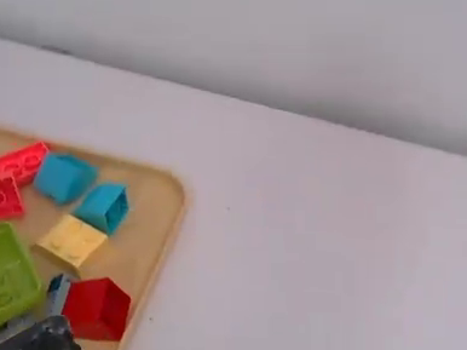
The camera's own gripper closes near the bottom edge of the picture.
Straight-line range from the fingertips to the blocks @ (97, 308): 0.249 metres.
The gap from the gripper tips to the wooden tray @ (160, 218) is around 0.317 metres.
